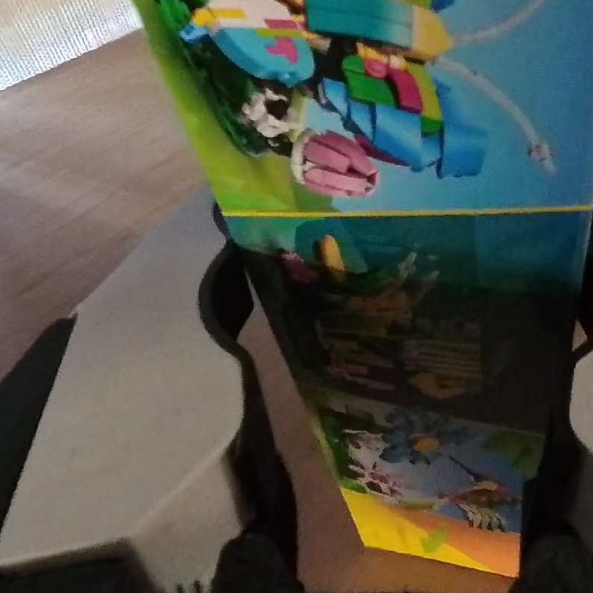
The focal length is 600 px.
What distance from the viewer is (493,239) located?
0.084 m

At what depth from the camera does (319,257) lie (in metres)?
0.099

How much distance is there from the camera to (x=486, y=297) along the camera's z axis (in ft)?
0.310

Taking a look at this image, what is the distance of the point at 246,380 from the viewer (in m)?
0.084

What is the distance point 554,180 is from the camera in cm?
7.3

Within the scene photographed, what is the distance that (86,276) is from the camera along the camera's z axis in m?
0.338

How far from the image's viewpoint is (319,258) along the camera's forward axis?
0.325ft

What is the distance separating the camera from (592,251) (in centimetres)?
9.4
